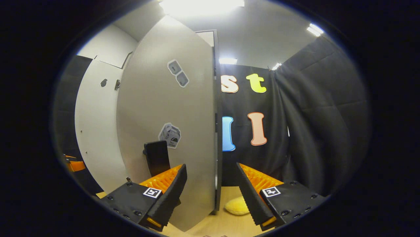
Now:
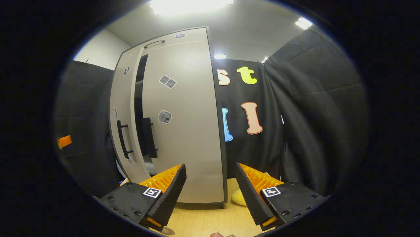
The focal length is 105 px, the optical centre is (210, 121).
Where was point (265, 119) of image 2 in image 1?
[270, 131]
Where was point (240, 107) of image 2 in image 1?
[246, 117]
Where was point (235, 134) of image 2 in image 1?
[238, 144]
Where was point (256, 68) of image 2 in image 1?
[267, 76]
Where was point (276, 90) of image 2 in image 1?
[285, 100]
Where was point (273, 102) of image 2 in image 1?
[281, 113]
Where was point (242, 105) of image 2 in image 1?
[249, 115]
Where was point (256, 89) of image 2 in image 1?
[265, 98]
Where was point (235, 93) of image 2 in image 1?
[243, 102]
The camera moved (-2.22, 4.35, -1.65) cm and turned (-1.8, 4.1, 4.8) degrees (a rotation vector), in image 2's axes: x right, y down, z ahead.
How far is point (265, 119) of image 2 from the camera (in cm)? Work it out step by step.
Match in image 1: (270, 131)
Lens distortion: too large to triangulate
Estimated depth ~ 80.5 cm
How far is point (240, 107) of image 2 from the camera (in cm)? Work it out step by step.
Match in image 1: (246, 117)
Lens distortion: small
With the camera's turn undone = (246, 117) rotated by (1.8, -4.1, -4.8) degrees = (237, 111)
Disparity in y = 111 - 107 = 4 px, too small to triangulate
Estimated depth ~ 82.9 cm
